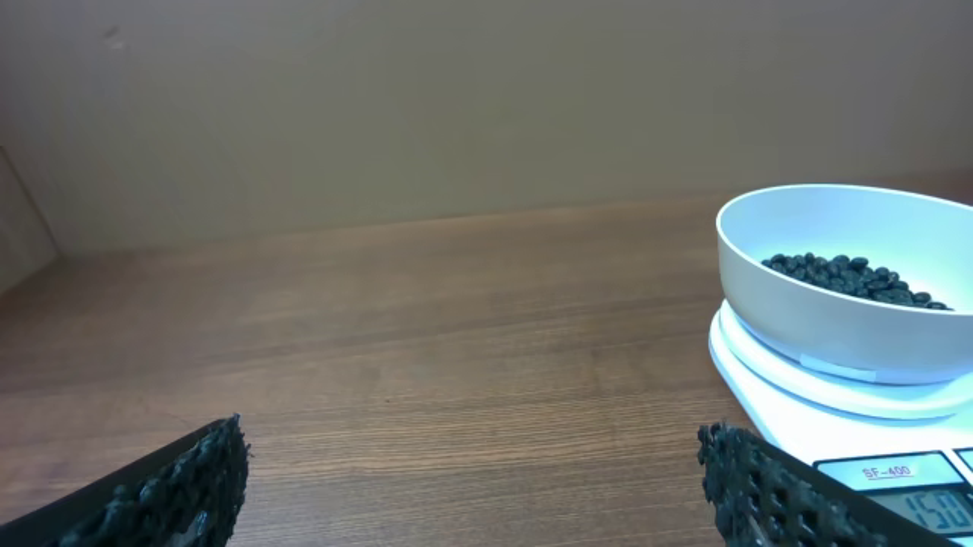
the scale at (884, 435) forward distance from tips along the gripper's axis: 124mm
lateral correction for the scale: right
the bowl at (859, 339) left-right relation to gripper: right
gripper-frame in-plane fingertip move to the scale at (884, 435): 210mm right / 118mm down
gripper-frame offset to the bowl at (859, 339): 185mm right / 64mm down / 134mm forward
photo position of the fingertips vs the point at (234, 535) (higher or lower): higher
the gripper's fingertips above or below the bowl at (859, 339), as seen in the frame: below
